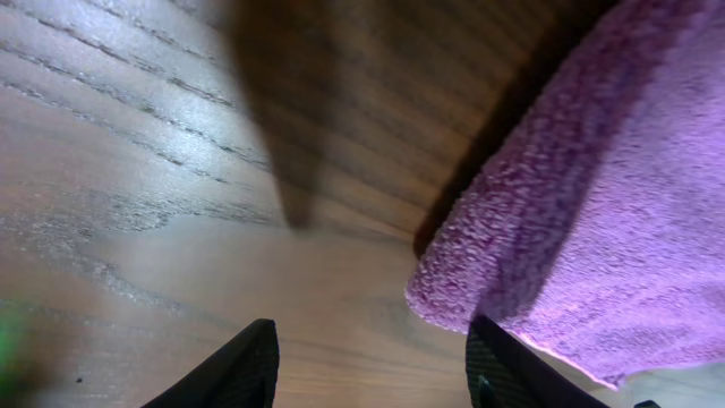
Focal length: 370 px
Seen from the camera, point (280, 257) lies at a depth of 5 inches.
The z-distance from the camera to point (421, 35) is 3 inches.
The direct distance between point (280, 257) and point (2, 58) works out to 3 inches.
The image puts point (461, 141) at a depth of 4 inches.
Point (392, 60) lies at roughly 3 inches from the camera.
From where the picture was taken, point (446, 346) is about 7 inches away.
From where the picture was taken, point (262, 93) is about 3 inches away.
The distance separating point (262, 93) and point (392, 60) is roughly 1 inch.
